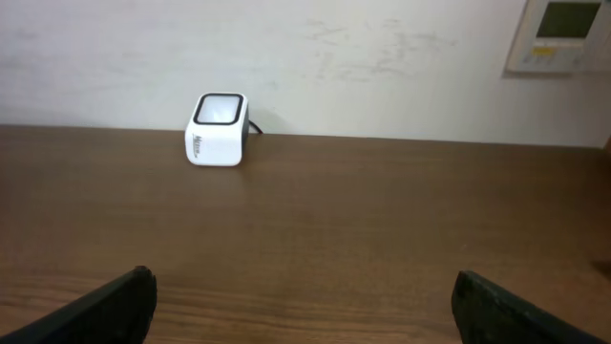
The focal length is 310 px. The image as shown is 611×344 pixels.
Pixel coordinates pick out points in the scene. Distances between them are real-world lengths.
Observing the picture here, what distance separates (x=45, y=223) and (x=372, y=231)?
0.40m

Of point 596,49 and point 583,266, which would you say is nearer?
point 583,266

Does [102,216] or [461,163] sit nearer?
[102,216]

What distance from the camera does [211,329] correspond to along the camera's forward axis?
0.857 feet

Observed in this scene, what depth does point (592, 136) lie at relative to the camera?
0.59 metres

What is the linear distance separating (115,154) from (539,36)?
0.75 meters

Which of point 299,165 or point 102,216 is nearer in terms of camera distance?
point 102,216

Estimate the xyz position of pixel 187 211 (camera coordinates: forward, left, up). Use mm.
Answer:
(402, 150, -52)

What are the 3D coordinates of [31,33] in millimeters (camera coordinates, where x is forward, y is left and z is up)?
(561, 494, 251)

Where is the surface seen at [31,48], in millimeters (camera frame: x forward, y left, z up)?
(574, 508, 230)

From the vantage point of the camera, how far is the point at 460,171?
50.8cm

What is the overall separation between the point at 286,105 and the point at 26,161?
1.490 ft

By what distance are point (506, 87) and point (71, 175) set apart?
0.75 meters

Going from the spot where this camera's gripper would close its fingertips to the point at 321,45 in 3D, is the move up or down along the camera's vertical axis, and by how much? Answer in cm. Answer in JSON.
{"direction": "up", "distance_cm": 25.6}

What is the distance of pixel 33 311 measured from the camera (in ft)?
0.90

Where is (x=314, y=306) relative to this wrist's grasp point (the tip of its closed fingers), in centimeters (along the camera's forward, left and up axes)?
(18.8, -1.1, -8.8)

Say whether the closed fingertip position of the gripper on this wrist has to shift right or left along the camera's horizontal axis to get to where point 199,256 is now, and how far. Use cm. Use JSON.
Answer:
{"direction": "left", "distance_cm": 11.2}

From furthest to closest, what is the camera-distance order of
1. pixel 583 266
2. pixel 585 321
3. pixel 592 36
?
pixel 592 36
pixel 583 266
pixel 585 321

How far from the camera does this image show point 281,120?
0.62m

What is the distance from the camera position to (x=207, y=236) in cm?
36.2

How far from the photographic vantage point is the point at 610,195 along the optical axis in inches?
17.98

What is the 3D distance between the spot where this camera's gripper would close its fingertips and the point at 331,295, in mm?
217

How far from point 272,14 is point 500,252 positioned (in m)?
0.48

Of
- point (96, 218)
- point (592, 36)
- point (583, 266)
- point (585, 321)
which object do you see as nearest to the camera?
point (585, 321)

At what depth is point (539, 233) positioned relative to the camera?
14.88 inches

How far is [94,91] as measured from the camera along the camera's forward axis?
1.995 ft

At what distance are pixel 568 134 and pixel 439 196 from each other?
14.45 inches
